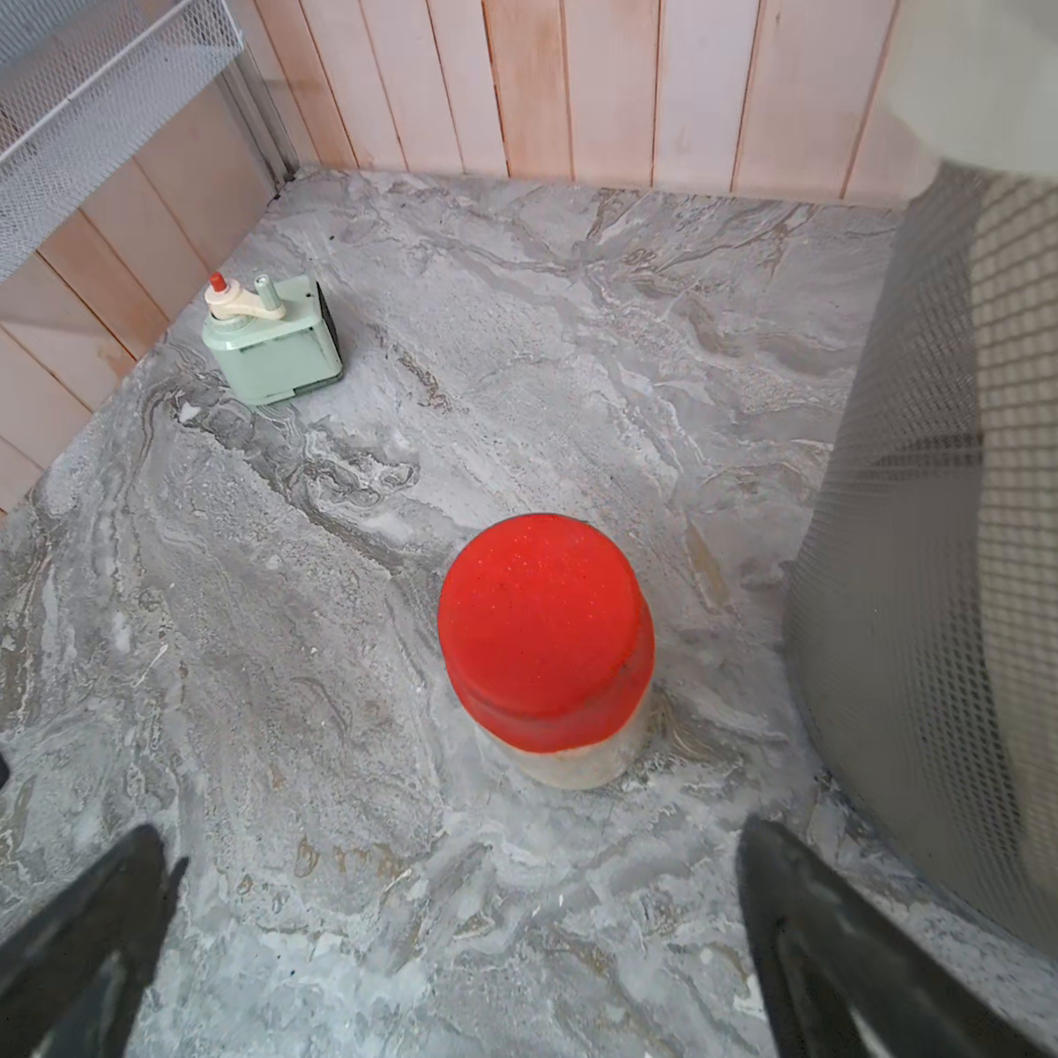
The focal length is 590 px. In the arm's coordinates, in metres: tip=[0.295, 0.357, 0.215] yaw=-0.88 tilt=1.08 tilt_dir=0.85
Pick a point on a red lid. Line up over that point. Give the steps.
Red lid: at (544, 622)
Where the gripper would land: (593, 918)
Gap right in the image ≈ 0.006 m, after correcting for the viewing angle (in raw pixels, the point is left of the landing spot)
Gap up in the image ≈ 0.067 m
Image right, in the arm's axes = (cos(yaw), sin(yaw)) = (cos(-0.88), sin(-0.88)) = (0.637, -0.771)
Image up, in the arm's axes = (-sin(yaw), cos(yaw)) = (0.771, 0.637)
Move = gap right × image right + gap up × image up = 0.006 × (0.637, -0.771) + 0.067 × (0.771, 0.637) = (0.055, 0.038) m
Goal = tip + move = (0.295, 0.357) + (0.055, 0.038) = (0.350, 0.395) m
Distance to move = √(0.055² + 0.038²) = 0.067 m
Lined up already (within 0.02 m)? 0.067 ≥ 0.02, so no
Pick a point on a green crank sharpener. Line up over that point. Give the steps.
Green crank sharpener: at (268, 332)
Where the gripper would land: (593, 918)
Gap right in the image ≈ -0.179 m
Gap up in the image ≈ 0.319 m
Image right, in the arm's axes = (cos(yaw), sin(yaw)) = (cos(-0.88), sin(-0.88)) = (0.637, -0.771)
Image up, in the arm's axes = (-sin(yaw), cos(yaw)) = (0.771, 0.637)
Move = gap right × image right + gap up × image up = -0.179 × (0.637, -0.771) + 0.319 × (0.771, 0.637) = (0.132, 0.341) m
Goal = tip + move = (0.295, 0.357) + (0.132, 0.341) = (0.427, 0.698) m
Distance to move = √(0.132² + 0.341²) = 0.366 m
Lined up already (within 0.02 m)? 0.366 ≥ 0.02, so no
